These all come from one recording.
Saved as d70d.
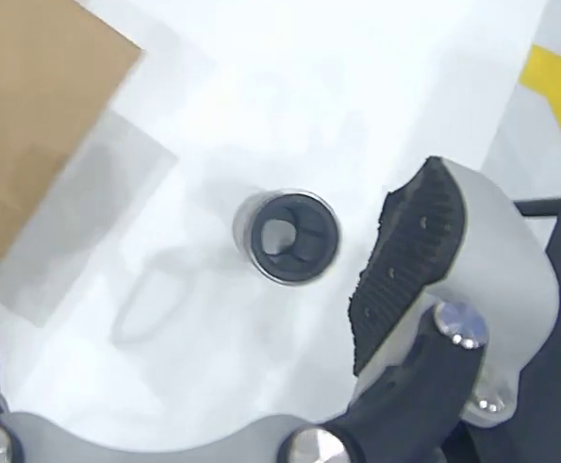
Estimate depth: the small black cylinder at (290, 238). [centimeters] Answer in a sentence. It's 28.4 centimeters away.
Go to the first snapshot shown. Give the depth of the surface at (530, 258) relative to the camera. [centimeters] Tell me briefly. About 9.3 centimeters.
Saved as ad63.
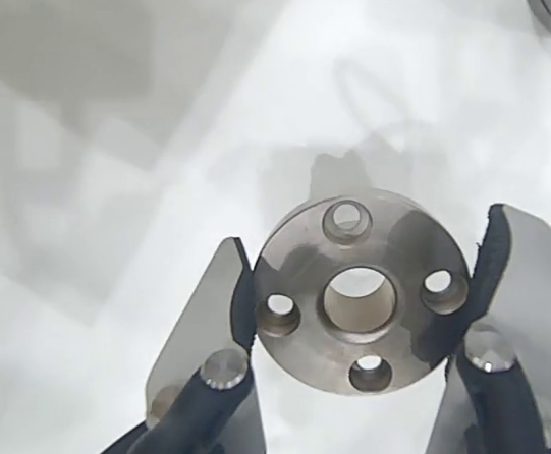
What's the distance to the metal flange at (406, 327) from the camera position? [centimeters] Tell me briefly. 11.0 centimeters.
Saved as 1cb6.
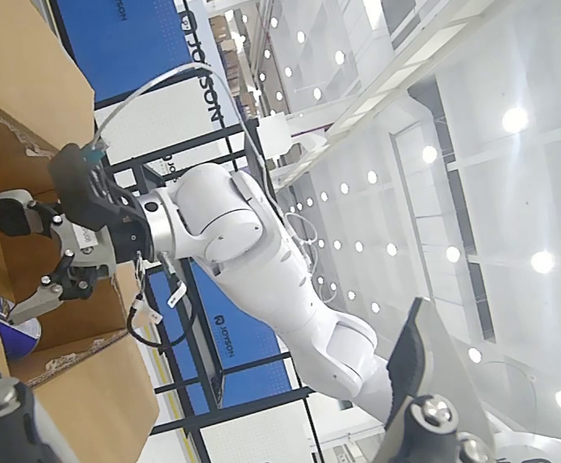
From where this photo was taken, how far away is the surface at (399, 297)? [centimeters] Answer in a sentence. The depth is 601.8 centimeters.
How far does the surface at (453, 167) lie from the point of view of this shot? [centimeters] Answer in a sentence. I'd estimate 440.9 centimeters.
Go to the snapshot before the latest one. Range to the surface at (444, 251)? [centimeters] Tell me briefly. About 10.4 centimeters from the camera.
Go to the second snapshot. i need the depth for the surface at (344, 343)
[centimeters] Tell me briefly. Approximately 11.3 centimeters.
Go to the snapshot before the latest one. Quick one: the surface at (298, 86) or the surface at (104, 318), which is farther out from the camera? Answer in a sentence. It's the surface at (104, 318).
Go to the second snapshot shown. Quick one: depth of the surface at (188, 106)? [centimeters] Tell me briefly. Maybe 18.8 centimeters.
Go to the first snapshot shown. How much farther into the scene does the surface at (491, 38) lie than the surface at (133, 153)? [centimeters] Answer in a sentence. The surface at (491, 38) is farther by 4.6 centimeters.
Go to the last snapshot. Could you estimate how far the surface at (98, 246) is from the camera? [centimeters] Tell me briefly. 36.4 centimeters, roughly.
